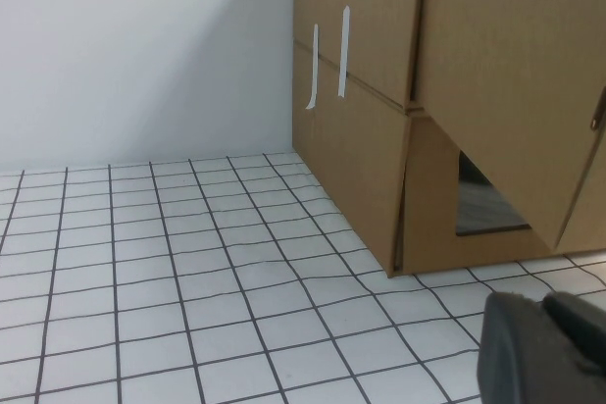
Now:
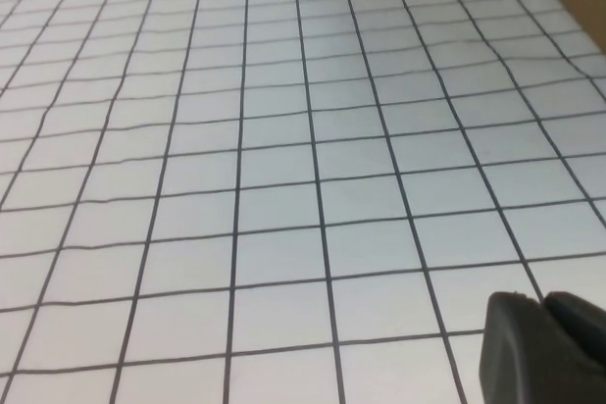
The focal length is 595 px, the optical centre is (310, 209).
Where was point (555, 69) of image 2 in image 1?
[345, 286]
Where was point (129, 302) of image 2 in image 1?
out of view
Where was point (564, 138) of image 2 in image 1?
[355, 356]
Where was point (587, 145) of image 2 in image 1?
[375, 362]
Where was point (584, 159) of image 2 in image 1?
[373, 376]
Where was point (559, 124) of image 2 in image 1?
[350, 341]
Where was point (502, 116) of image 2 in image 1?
[302, 336]
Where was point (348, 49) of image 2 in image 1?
[160, 272]
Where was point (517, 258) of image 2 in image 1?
out of view
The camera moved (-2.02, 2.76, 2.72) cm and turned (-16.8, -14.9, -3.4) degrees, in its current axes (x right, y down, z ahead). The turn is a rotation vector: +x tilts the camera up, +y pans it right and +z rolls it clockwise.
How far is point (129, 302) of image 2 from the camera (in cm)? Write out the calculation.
In image 1: out of view, so can't triangulate
Depth: about 28.8 cm
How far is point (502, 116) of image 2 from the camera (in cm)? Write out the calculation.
In image 1: (302, 336)
Lens distortion: small
Without the rotation = (302, 336) rotated by (16.8, 14.9, 3.4) degrees = (457, 164)
Shift in y = 164 - 116 = 48 px
Pixels from centre = 164 - 209 = -45 px
Depth = (focal length * move down - pixels from centre * move ahead) / shift = (595 * 2.76 - (-45) * 2.72) / 48 = (1642.2 - (-122.4)) / 48 = 1764.6 / 48 = 36.8 cm
